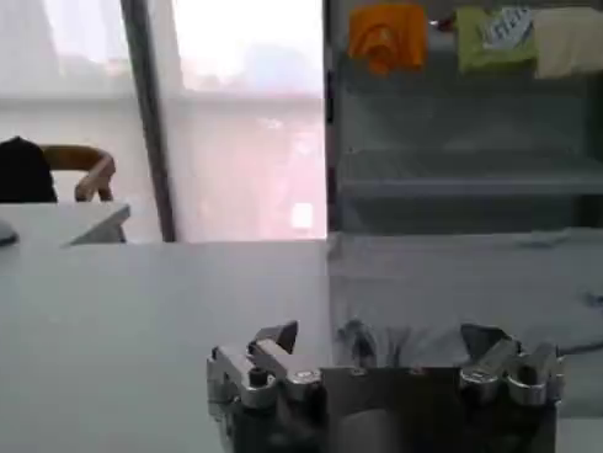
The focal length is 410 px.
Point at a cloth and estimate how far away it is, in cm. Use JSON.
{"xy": [388, 38], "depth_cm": 93.4}
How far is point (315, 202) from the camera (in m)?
1.68
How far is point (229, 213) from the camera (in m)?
1.70
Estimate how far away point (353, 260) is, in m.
0.49
